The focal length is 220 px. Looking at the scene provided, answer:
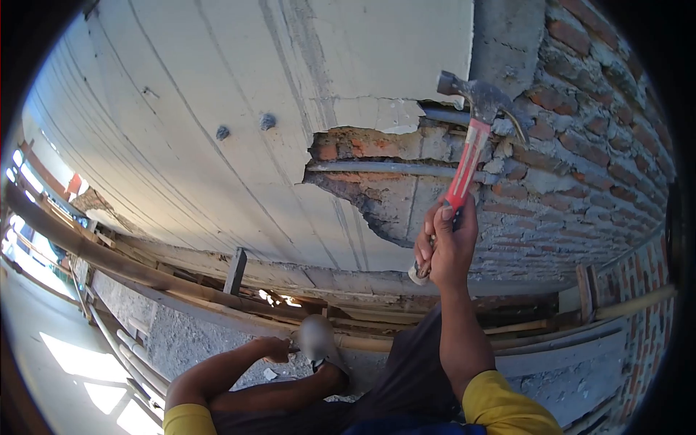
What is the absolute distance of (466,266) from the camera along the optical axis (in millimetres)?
244

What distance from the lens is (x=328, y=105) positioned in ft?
1.019

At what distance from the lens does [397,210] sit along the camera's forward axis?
1.933ft

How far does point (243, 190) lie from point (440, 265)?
1.756 ft

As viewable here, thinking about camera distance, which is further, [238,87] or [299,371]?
[299,371]

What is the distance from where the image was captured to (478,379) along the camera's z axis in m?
0.247

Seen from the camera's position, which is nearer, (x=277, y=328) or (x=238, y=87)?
(x=238, y=87)

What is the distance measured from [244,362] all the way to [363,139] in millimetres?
492

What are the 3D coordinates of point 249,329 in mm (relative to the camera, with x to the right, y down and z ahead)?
(-282, 288, 589)

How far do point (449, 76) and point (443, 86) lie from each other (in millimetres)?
14

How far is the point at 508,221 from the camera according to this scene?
561 mm

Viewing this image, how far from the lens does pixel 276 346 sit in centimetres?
47.0

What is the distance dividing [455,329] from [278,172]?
0.470 meters

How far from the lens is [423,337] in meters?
0.489

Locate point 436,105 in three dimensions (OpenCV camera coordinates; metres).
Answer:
(0.149, -0.205, 0.290)

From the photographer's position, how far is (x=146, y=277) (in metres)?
0.459

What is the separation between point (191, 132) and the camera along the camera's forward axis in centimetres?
37.4

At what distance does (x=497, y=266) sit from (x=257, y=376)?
44.24 inches

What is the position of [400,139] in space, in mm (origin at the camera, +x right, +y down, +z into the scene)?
(106, -174, 376)

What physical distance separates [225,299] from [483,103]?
1.078 meters
